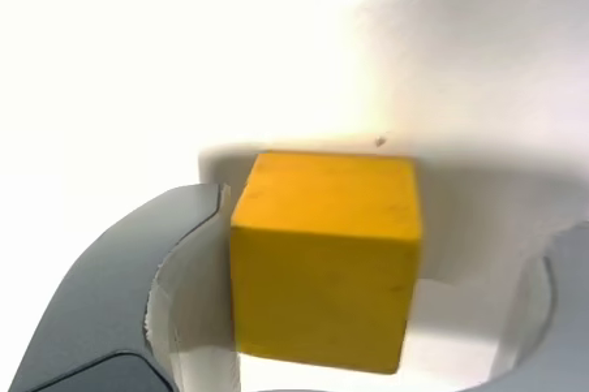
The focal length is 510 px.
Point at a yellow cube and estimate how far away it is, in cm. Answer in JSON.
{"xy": [325, 224], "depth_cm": 10.3}
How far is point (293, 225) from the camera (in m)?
0.103
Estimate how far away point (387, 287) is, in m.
0.104
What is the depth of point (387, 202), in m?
0.108
